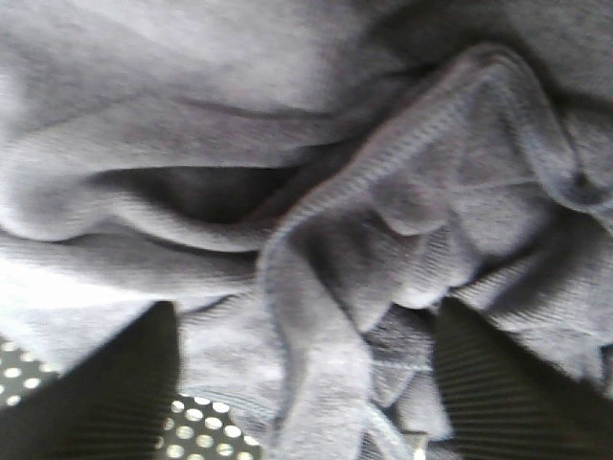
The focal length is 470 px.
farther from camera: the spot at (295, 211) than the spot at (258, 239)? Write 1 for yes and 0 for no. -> 0
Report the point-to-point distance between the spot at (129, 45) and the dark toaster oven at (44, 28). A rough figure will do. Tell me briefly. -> I don't see a dark toaster oven.
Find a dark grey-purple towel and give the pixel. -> (316, 192)
